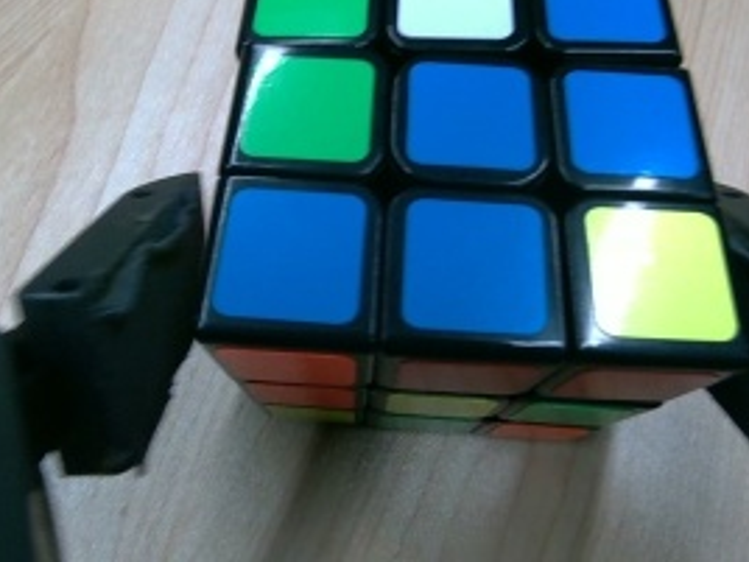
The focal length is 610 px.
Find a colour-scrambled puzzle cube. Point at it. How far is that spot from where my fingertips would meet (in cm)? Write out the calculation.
Where the fingertips would meet: pixel (440, 237), depth ≈ 11.2 cm
Colour-scrambled puzzle cube: pixel (470, 143), depth ≈ 7.3 cm
Forward = object depth - fingertip depth = 7.3 - 11.2 = -3.9 cm
Right of the fingertips ≈ 0.0 cm
Down from the fingertips ≈ -1.2 cm
Total distance = √(forward² + right² + down²) = √((-3.9)² + 0.0² + (-1.2)²) = 4.1 cm
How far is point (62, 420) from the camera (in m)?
0.068
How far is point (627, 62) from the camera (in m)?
0.080
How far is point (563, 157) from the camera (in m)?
0.073
